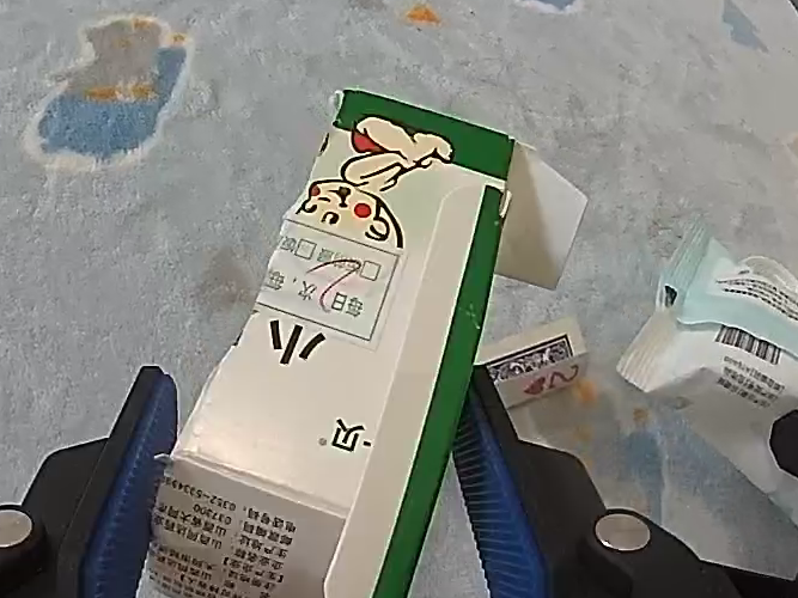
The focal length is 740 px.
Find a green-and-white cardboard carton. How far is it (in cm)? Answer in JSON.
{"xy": [297, 493], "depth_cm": 9.8}
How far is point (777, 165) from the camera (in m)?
0.315
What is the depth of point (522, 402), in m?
0.216
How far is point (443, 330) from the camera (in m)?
0.114
